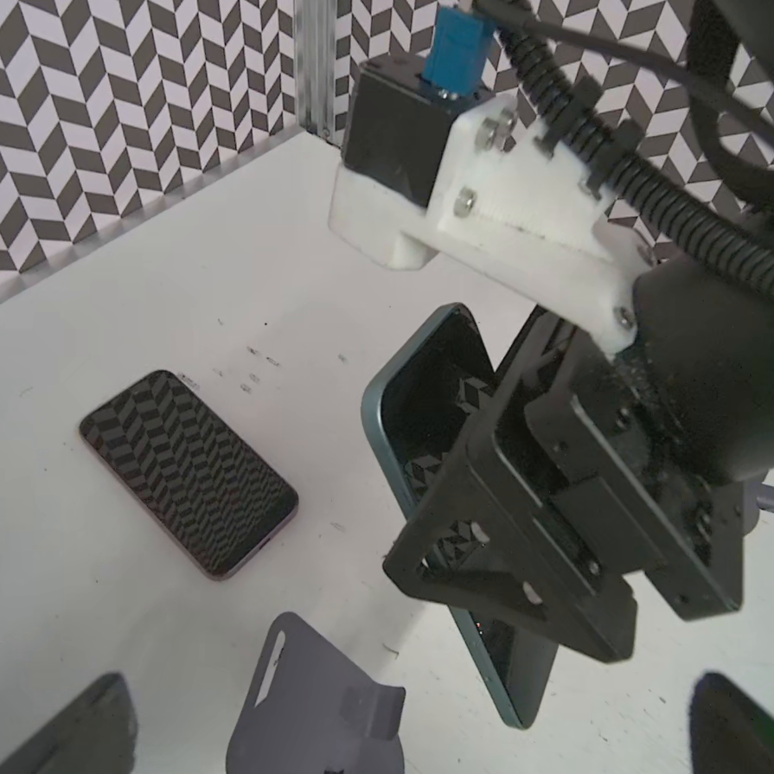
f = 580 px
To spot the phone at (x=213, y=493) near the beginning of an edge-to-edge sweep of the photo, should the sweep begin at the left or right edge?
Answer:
Left
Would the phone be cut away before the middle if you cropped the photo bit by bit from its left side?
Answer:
Yes
